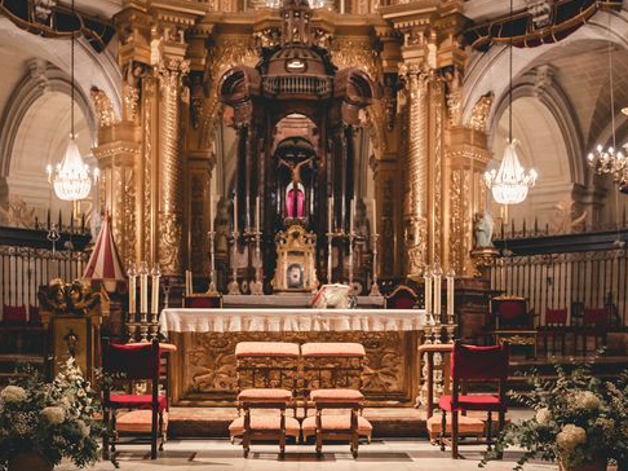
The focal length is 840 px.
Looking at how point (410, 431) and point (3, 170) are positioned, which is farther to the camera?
point (3, 170)

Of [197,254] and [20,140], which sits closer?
[197,254]

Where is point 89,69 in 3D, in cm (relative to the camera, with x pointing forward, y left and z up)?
(1263, 338, 250)

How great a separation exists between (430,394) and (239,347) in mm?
1590

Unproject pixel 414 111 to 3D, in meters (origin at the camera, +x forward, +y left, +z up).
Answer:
(12.36, -1.47, 1.81)

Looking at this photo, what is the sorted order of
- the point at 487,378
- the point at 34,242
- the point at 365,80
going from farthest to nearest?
the point at 34,242 > the point at 365,80 > the point at 487,378

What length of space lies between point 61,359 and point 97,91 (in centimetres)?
690

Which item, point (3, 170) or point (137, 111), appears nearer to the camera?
point (137, 111)

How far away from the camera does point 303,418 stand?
6.95 m

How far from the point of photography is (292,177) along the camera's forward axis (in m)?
11.4

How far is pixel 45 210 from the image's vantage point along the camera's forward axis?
1674 centimetres

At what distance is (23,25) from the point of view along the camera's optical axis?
37.4ft

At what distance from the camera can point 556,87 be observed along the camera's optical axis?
52.3ft

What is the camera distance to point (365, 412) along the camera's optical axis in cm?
726

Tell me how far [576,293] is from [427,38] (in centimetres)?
574

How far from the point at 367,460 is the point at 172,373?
2194mm

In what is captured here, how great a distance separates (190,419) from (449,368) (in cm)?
232

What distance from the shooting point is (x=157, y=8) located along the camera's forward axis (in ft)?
39.5

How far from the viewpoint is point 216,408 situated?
24.4 ft

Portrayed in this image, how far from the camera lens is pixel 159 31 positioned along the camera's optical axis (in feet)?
40.0

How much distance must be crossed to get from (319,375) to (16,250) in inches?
328

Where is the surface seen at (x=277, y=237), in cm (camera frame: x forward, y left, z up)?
(1112, 49, -3)

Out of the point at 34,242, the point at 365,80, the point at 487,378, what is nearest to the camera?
the point at 487,378
